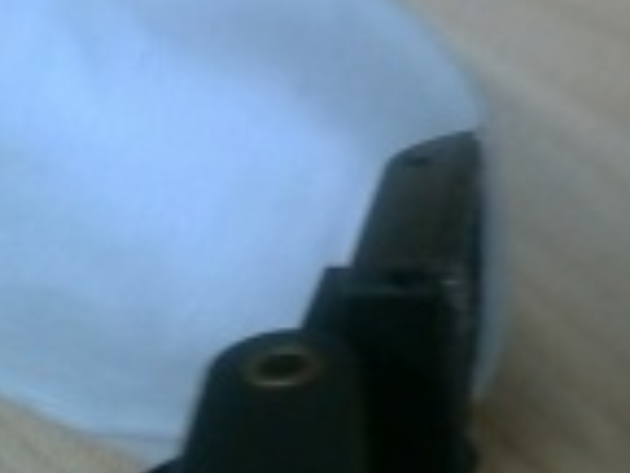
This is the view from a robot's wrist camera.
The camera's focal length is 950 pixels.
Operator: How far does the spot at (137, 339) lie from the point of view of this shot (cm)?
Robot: 14.8 centimeters.
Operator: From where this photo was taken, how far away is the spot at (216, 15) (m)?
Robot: 0.164 meters.
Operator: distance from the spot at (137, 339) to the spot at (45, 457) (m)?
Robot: 0.021 meters.
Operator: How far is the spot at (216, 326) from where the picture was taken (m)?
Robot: 0.137 meters.
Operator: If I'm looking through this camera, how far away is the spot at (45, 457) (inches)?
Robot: 5.9 inches.
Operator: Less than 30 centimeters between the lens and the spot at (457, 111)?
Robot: Yes.
